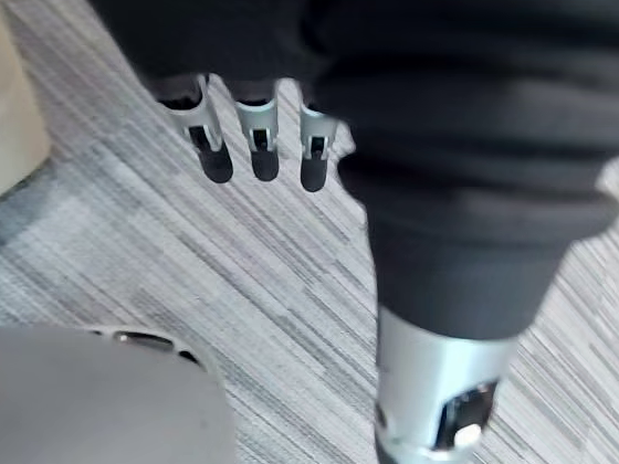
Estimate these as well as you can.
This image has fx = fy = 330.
Question: what depth is the surface at (272, 285) at
Answer: 0.528 meters

Question: From the camera, how far is the surface at (126, 28)?
Answer: 0.080 meters

Question: Is the surface at (24, 287) further back in the scene than the surface at (321, 162)?
Answer: yes

